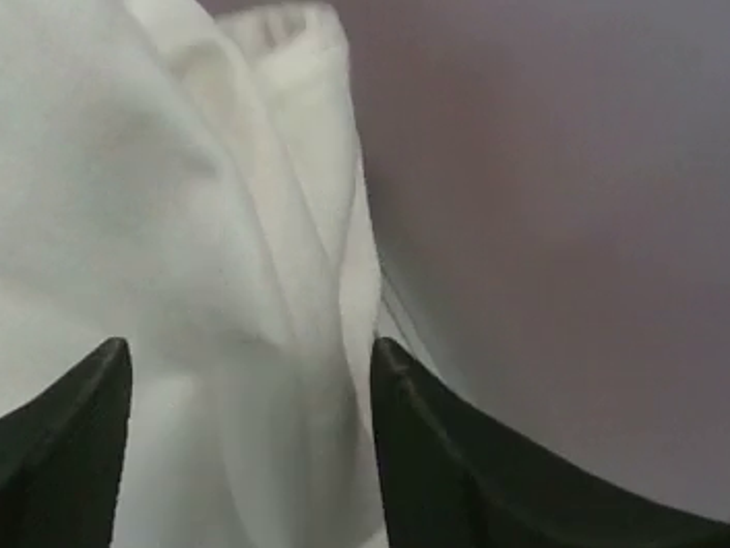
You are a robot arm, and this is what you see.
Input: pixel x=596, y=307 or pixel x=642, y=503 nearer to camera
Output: pixel x=642, y=503
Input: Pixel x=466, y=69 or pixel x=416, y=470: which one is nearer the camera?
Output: pixel x=416, y=470
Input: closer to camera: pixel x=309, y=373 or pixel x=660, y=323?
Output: pixel x=309, y=373
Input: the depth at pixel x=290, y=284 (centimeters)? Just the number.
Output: 17.2
